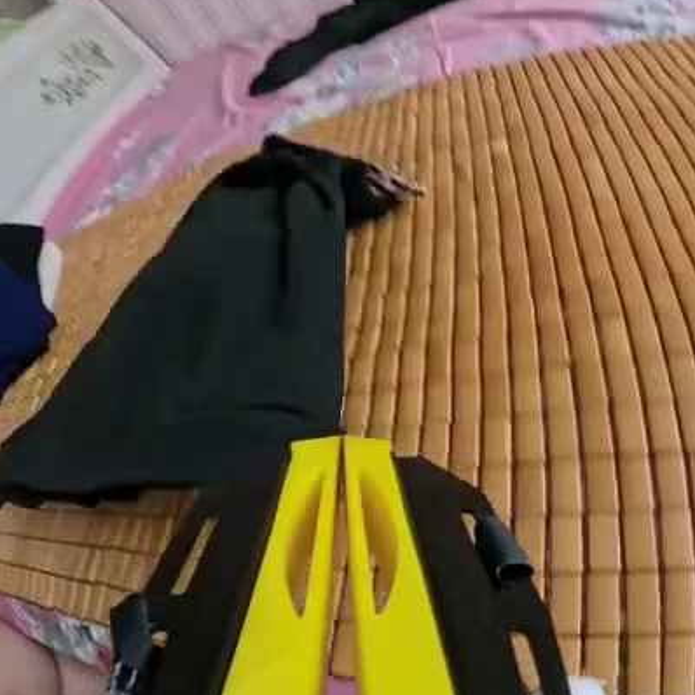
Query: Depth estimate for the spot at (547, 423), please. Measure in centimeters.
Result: The spot at (547, 423) sits about 34 cm away.
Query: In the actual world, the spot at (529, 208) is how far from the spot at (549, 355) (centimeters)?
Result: Roughly 19 cm in a straight line.
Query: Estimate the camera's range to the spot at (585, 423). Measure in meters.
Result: I'd say 0.33 m.
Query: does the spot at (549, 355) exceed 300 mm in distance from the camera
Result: yes
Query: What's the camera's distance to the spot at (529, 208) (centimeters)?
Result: Roughly 49 cm from the viewpoint.
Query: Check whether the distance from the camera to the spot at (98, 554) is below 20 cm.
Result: no
